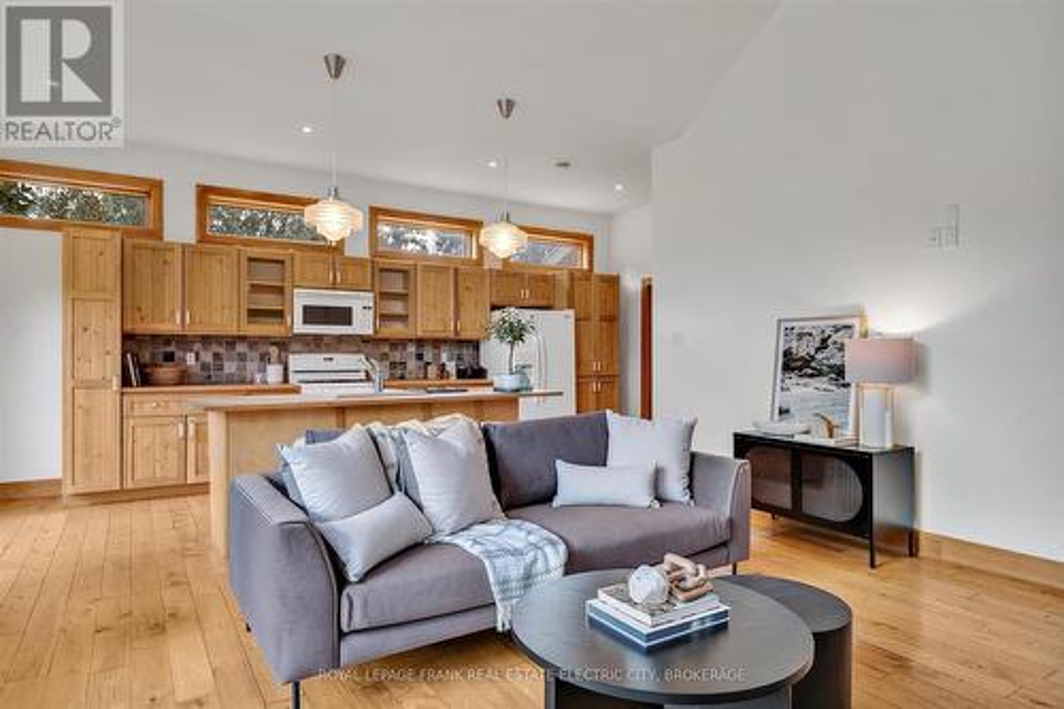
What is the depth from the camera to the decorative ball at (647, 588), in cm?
166.2
